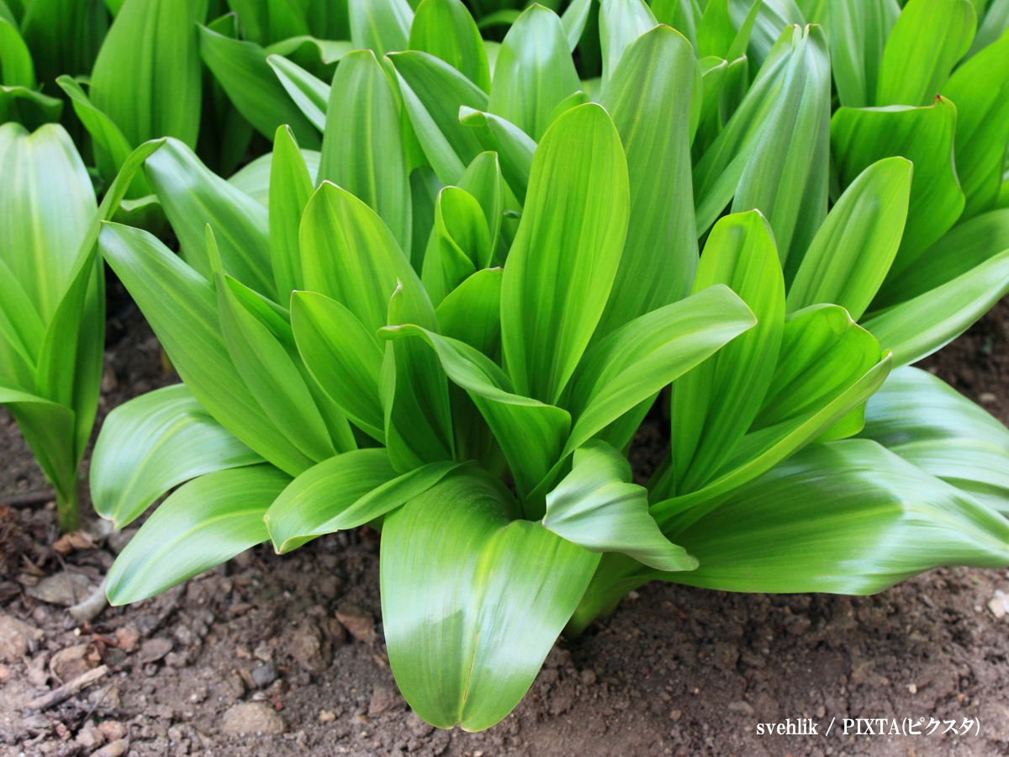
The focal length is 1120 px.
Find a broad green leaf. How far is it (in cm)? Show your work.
Position in the image: (652, 175)
Endpoints: (649, 311), (661, 26)
Size in pixels = √((661 - 649)² + (311 - 26)²) = 285 px
Actual size ≈ 16.0 cm
Distance from the camera = focal length · actual size / size in pixels = 1120 · 16.0 / 285 = 62.9 cm
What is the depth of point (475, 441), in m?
0.742
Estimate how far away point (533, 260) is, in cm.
63.6
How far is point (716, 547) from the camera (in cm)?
66.7
